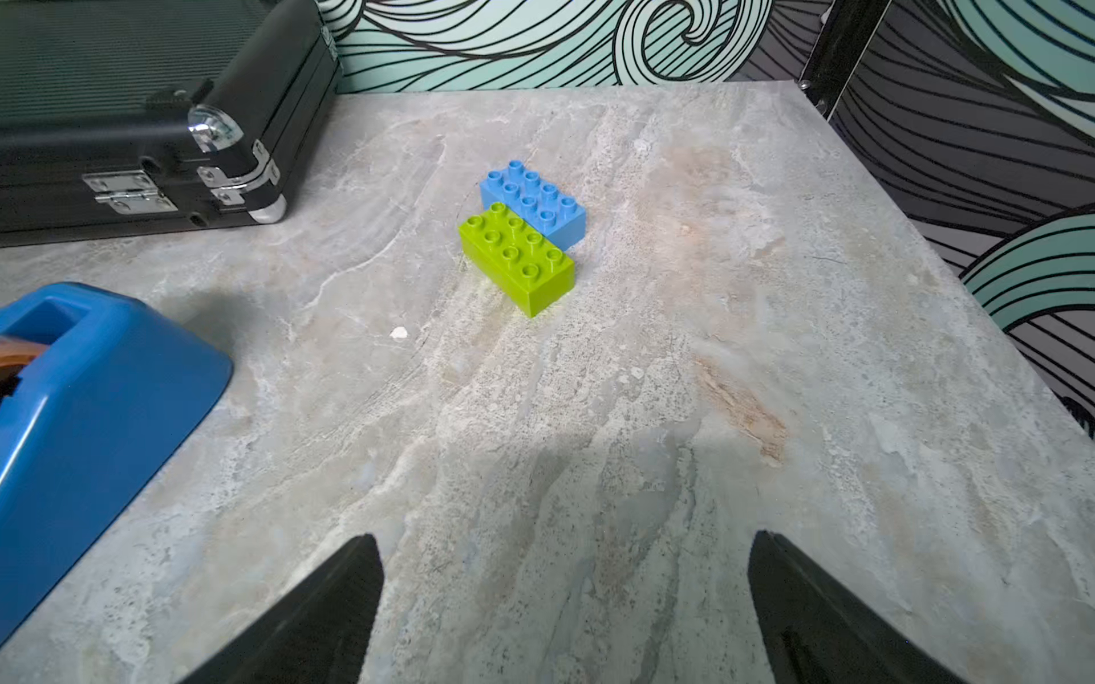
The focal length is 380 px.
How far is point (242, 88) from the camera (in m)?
0.229
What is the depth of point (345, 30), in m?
0.353
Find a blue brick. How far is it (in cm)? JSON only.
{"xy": [515, 186], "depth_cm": 24.5}
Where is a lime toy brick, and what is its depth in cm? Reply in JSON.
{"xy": [522, 262], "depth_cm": 21.3}
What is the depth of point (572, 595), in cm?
14.4
